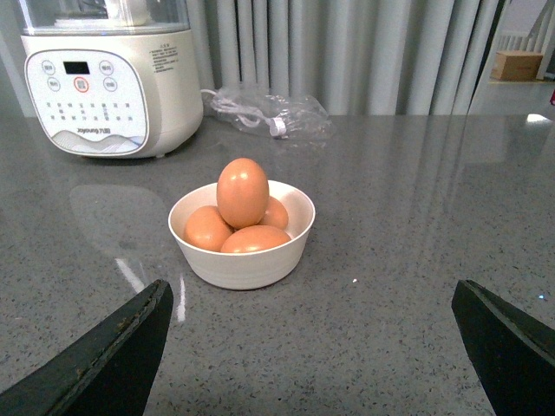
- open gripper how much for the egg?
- ~4.1 cm
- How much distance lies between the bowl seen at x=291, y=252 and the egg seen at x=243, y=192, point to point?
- ~5.8 cm
